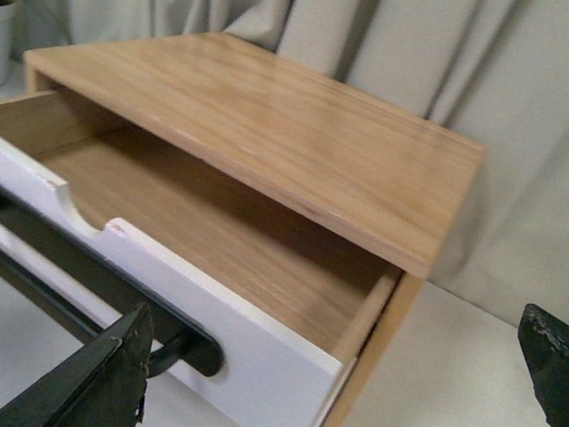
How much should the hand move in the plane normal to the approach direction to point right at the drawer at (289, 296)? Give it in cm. 1.0 centimeters left and 14.5 centimeters down
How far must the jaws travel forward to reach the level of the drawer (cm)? 17.7 centimeters
